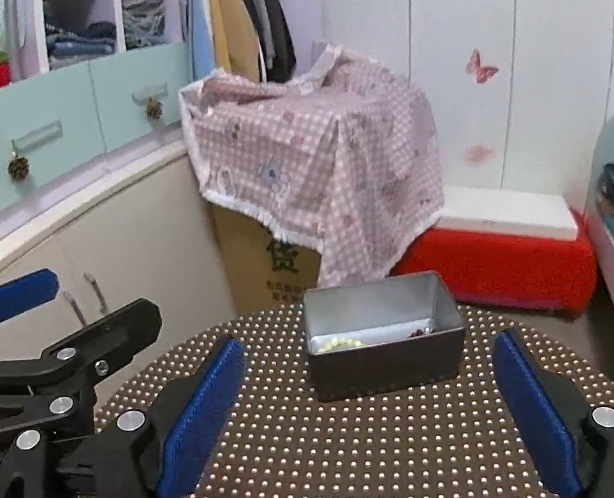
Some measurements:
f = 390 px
Query: Which is the far one, the brown polka-dot cloth @ (372, 486) or the grey metal tin @ (384, 365)?
Result: The grey metal tin
Query: Depth of the spot at (489, 142) from the viewer?
Result: 140.6 centimeters
Query: The spot at (450, 277) is how far from the camera?
Result: 136.7 centimeters
Query: Is it the case that the spot at (313, 270) is closer to the camera than the spot at (74, 220)? Yes or no?
Result: No
Query: What's the camera's distance to the spot at (76, 81)?
Result: 75.3 centimeters
